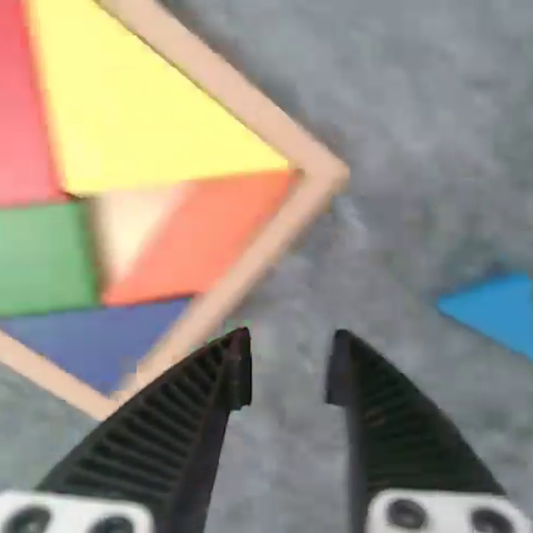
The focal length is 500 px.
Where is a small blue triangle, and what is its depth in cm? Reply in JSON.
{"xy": [495, 311], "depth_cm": 17.2}
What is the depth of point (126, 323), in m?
0.17
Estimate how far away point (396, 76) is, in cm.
15.5
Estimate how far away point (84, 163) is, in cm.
15.4
